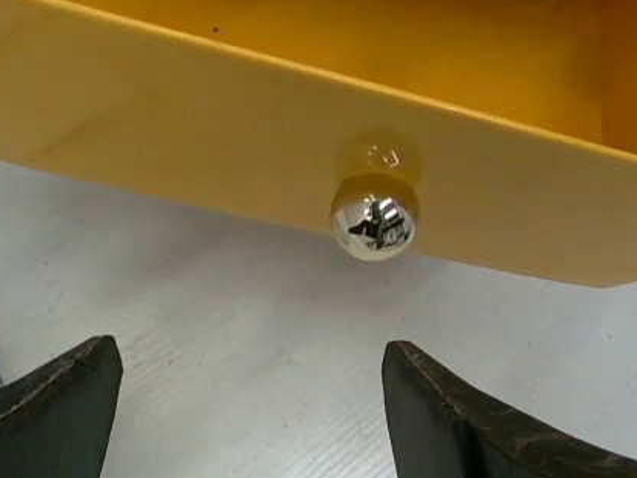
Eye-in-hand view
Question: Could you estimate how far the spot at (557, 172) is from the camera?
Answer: Around 14.6 centimeters.

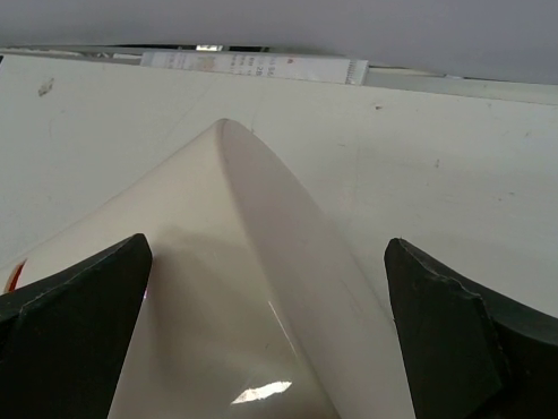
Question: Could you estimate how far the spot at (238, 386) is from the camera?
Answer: Around 13.1 centimeters.

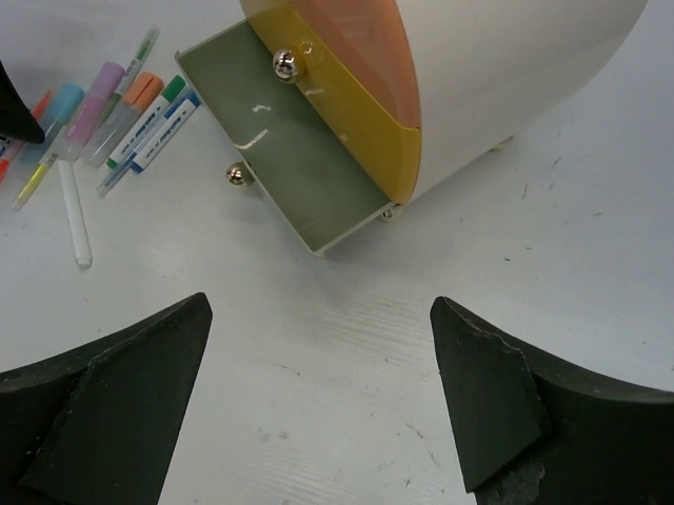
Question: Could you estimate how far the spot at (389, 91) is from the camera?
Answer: Around 19.6 centimeters.

